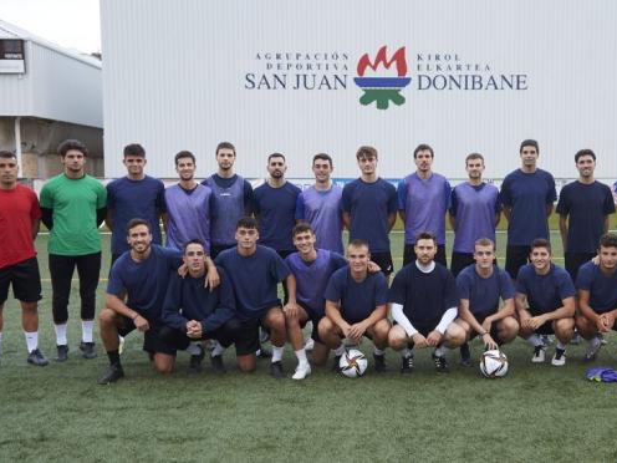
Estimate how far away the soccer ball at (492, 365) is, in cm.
496.9
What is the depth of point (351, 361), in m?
5.031
